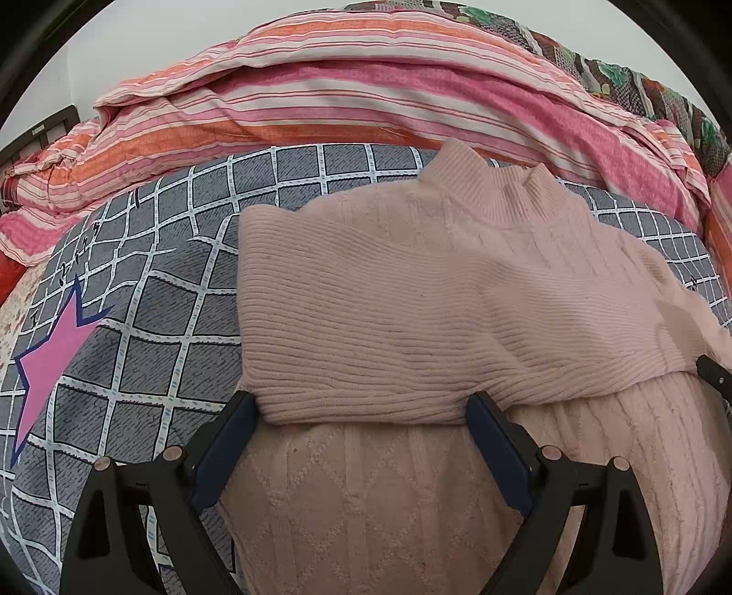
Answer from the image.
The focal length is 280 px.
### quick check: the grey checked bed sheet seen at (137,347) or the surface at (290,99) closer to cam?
the grey checked bed sheet seen at (137,347)

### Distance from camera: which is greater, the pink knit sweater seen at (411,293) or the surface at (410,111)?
the surface at (410,111)

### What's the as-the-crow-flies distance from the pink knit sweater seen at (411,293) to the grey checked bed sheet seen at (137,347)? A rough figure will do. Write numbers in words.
one hundred fifty-eight millimetres

